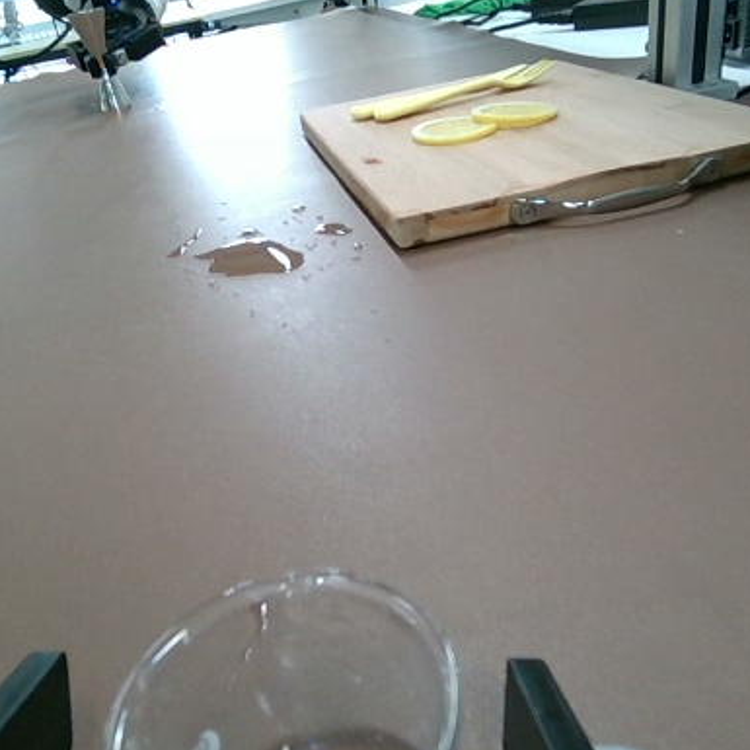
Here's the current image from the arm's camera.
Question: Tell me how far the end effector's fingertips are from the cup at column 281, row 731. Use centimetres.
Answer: 1.3

